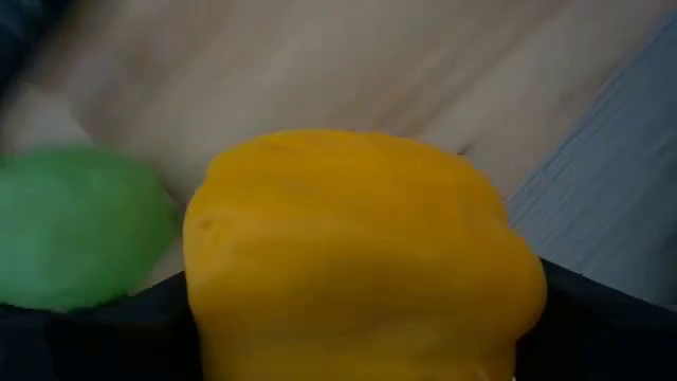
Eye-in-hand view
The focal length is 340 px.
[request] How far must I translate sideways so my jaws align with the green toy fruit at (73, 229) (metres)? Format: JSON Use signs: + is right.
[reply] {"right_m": -0.131}
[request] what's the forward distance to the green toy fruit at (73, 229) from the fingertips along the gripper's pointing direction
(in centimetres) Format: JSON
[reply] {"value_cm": 4.1}
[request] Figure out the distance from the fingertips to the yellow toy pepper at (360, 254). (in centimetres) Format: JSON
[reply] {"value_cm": 4.8}
